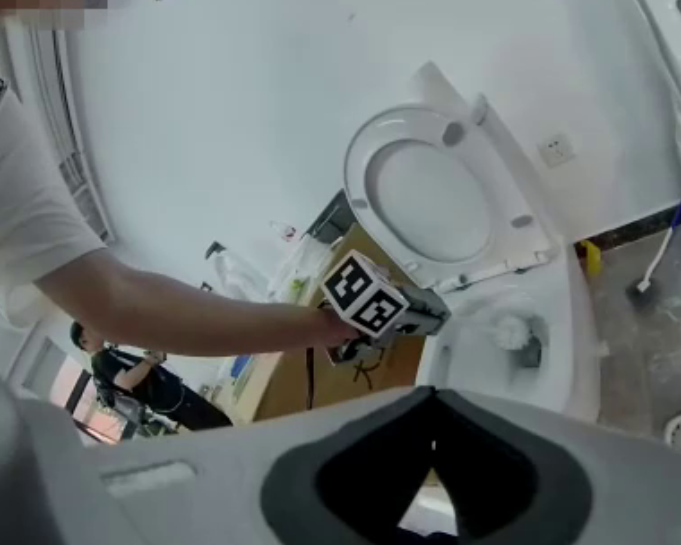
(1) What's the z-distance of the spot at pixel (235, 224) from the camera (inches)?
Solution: It's roughly 60.9 inches from the lens.
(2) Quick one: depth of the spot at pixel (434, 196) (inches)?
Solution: About 19.1 inches.
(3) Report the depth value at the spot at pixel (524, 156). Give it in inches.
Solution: About 16.5 inches from the camera.
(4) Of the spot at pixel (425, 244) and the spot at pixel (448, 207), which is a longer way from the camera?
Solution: The spot at pixel (425, 244), by depth.
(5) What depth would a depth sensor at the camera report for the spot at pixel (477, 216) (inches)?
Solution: 18.2 inches.
